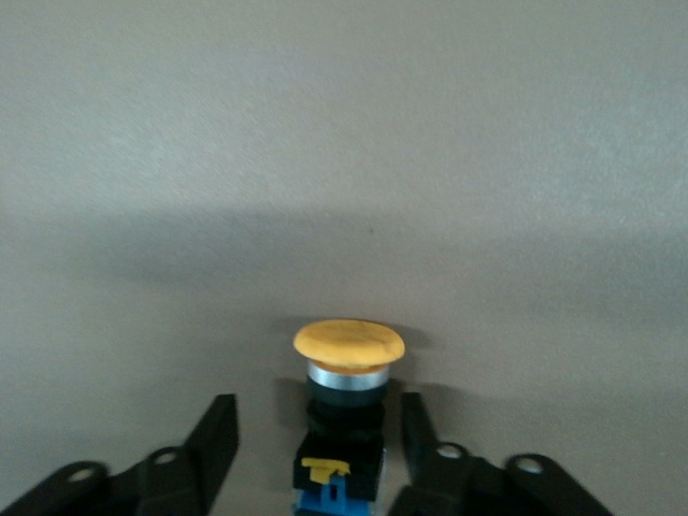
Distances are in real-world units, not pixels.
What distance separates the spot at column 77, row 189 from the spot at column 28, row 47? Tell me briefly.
~0.060m

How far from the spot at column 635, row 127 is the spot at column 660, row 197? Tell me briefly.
About 0.024m, straight-line.

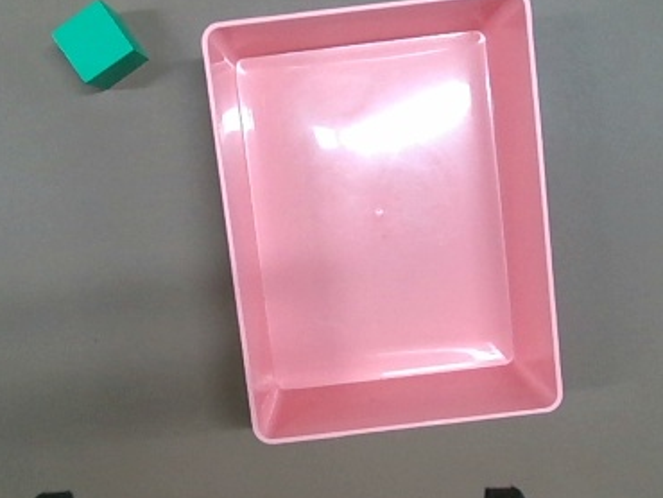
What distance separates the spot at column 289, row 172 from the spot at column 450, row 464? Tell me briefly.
~0.304m

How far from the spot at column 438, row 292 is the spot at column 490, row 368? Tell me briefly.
About 0.083m, straight-line.

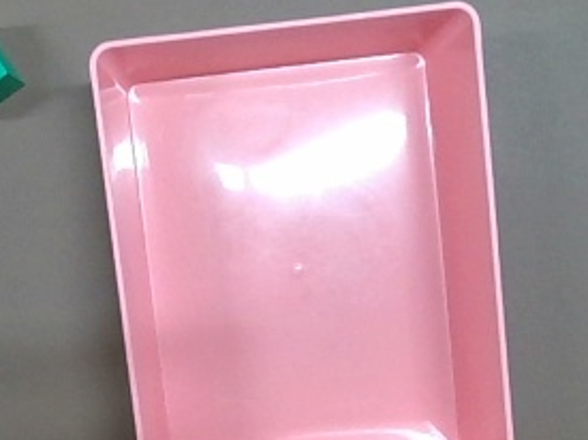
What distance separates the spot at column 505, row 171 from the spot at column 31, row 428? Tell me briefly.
~0.400m

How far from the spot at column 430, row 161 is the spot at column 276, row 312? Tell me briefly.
About 0.157m, straight-line.

